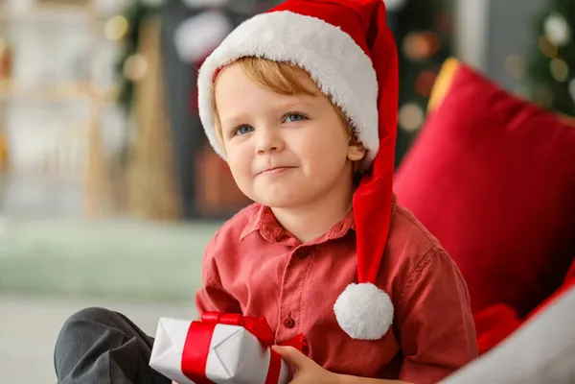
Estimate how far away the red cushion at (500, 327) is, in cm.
151.4
